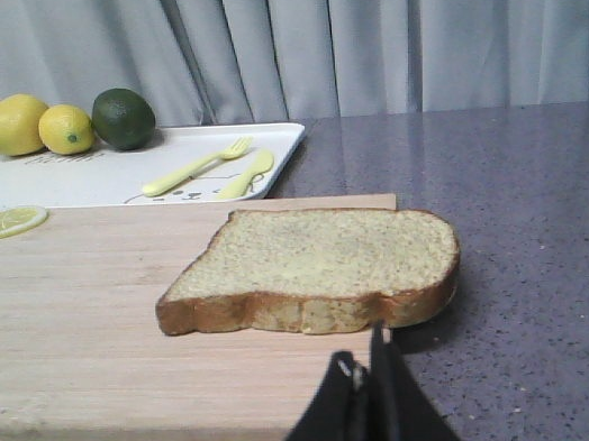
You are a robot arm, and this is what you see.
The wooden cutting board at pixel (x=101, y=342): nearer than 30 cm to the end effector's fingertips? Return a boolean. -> true
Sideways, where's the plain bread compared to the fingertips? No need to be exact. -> 2 cm to the left
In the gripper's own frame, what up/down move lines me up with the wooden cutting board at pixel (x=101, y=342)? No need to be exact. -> 7 cm down
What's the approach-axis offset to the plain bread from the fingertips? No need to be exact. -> 15 cm
